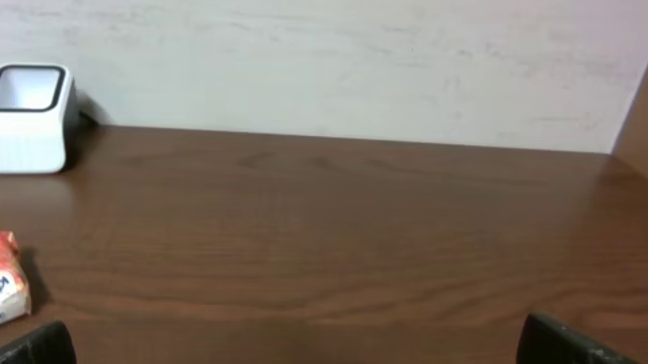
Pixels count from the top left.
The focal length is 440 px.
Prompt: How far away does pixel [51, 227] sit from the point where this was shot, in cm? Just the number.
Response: 37.4

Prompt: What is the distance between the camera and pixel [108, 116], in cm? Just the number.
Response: 57.5

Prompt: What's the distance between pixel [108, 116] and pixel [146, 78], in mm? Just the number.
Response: 77

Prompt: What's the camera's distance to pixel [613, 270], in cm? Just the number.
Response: 42.6

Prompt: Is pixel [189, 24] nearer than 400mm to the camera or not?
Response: no

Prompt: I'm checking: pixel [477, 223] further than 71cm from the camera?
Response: no

